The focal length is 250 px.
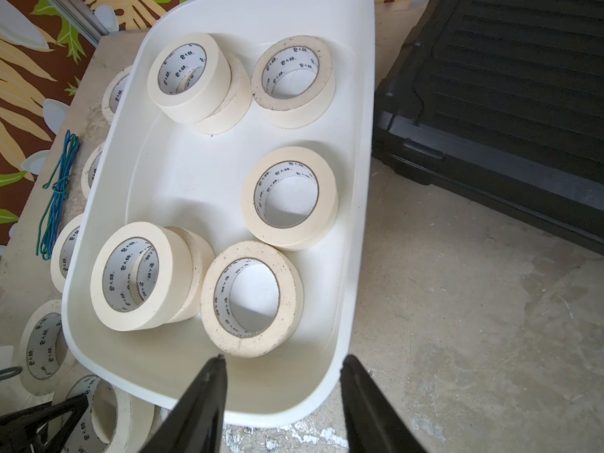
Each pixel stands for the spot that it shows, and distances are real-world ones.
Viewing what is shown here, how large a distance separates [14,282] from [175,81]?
44.7 centimetres

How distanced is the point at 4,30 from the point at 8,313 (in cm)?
49.2

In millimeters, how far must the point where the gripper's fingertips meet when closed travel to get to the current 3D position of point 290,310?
171

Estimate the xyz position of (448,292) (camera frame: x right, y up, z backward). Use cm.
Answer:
(14.9, -6.3, -27.6)

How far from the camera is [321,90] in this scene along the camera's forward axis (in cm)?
32.4

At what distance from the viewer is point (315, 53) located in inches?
13.47

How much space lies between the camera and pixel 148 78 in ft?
1.150

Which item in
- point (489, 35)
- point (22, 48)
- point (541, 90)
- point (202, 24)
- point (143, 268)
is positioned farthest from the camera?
point (22, 48)

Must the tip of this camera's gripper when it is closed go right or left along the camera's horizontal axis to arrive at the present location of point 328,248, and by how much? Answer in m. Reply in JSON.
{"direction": "right", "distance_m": 0.038}

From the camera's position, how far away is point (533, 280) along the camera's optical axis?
0.265m

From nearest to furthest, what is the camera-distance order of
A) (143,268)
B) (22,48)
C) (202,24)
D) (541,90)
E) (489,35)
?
1. (541,90)
2. (489,35)
3. (143,268)
4. (202,24)
5. (22,48)

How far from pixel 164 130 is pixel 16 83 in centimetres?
38.1

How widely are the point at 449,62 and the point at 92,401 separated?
1.779 feet

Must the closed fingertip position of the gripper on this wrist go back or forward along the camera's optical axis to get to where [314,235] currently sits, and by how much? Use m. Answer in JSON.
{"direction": "forward", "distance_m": 0.186}

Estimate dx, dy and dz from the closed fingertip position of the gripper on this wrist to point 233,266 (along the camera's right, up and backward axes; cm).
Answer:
(-7.4, 0.6, -20.3)

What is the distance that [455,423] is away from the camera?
24.9 cm

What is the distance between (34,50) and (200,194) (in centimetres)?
50.9

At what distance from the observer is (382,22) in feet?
1.278

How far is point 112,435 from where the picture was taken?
296mm

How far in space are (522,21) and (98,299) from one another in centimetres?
50.7

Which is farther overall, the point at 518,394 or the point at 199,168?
the point at 199,168

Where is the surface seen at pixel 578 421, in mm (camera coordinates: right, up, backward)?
(230, -152, -235)

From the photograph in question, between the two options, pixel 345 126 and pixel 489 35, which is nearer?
pixel 489 35

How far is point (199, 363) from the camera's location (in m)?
0.286

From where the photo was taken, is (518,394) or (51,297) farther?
(51,297)

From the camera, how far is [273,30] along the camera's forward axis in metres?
0.373

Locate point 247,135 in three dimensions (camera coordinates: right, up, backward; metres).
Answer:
(-0.084, 0.129, -0.379)
